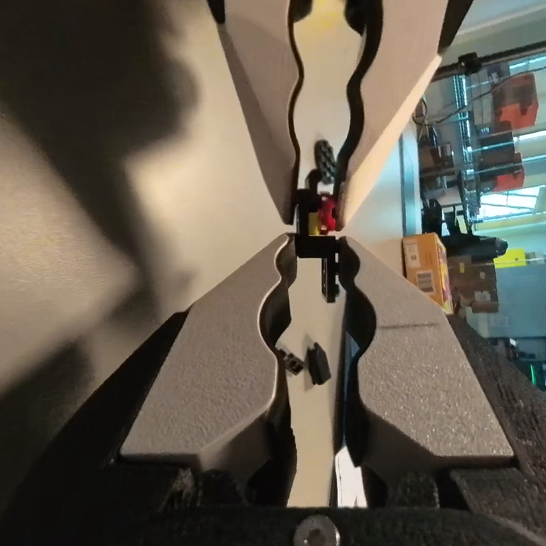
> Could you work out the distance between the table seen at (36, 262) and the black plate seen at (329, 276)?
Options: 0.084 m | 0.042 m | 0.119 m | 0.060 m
0.084 m
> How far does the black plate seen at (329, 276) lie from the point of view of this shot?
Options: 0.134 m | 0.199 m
0.134 m
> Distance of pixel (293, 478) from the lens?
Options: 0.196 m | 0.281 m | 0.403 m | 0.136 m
0.196 m
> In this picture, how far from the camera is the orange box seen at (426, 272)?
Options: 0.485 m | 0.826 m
0.485 m
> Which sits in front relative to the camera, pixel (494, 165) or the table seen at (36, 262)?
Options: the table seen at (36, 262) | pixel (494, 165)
the table seen at (36, 262)
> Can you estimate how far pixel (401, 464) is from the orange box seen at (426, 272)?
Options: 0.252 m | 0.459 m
0.459 m
